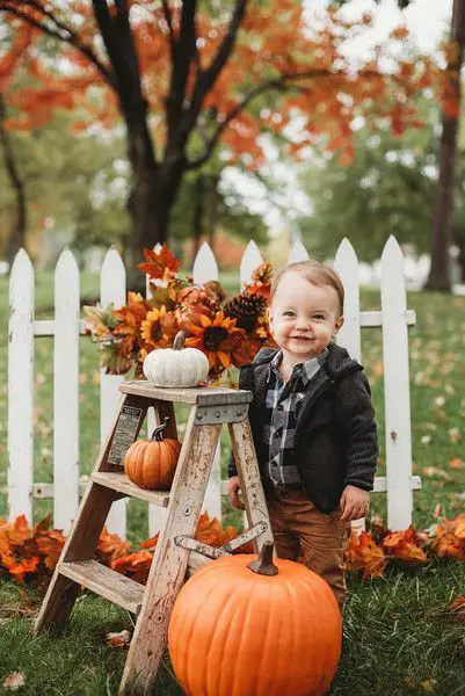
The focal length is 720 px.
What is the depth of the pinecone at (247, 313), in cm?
294.9
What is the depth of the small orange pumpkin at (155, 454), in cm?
241.8
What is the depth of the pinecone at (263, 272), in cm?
299.0
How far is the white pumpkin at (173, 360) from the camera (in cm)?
247.5
